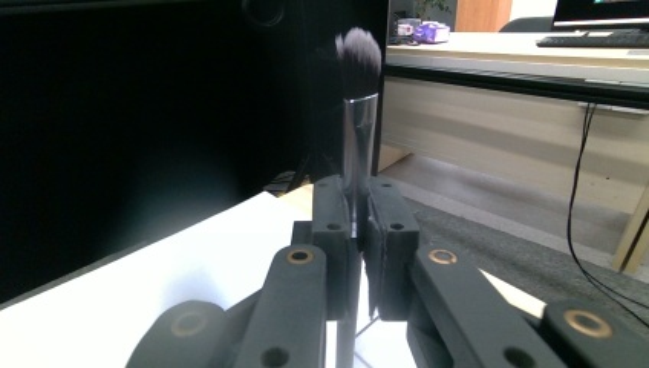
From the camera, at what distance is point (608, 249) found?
4.169ft

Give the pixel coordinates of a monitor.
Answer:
[605,14]

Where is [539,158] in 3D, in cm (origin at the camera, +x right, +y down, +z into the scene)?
(79.1, -8.9, 121.2)

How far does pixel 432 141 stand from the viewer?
152.2cm

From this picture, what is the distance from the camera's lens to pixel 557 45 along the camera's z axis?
114.2 cm

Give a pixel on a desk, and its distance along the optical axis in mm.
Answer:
[538, 51], 1104 mm

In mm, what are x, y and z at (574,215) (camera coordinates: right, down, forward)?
(1105, 143, 1453)

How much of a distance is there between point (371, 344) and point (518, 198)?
1589 millimetres

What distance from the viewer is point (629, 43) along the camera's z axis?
1015 millimetres

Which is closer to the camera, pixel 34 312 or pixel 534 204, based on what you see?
pixel 34 312

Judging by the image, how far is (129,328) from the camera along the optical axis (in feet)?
1.17

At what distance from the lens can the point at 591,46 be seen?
3.526ft

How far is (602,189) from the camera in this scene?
1.11 meters

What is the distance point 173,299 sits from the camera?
38.9 cm

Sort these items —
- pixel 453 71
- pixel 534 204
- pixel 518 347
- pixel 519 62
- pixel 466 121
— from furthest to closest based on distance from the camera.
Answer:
pixel 534 204 > pixel 466 121 > pixel 519 62 > pixel 453 71 > pixel 518 347

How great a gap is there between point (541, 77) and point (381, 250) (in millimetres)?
951

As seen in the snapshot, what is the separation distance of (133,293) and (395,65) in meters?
0.99

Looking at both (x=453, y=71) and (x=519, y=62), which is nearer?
(x=453, y=71)

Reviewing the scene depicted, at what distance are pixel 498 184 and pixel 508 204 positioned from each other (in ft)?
0.60
